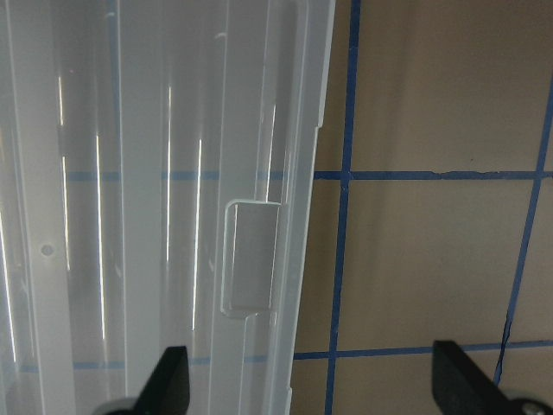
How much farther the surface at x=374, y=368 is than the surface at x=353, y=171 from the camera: 7.8 centimetres.
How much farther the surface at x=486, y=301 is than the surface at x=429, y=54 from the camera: 9.5 centimetres.
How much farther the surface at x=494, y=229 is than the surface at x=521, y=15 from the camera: 6.8 centimetres.
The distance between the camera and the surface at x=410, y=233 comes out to 48.8 centimetres.
